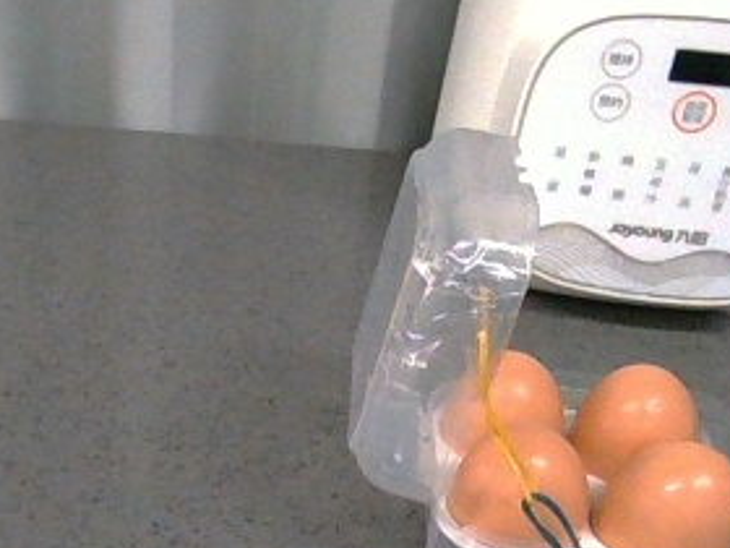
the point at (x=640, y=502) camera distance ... 32.5 cm
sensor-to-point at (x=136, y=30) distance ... 76.5 cm
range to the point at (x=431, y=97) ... 79.8 cm
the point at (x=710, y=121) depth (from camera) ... 52.0 cm
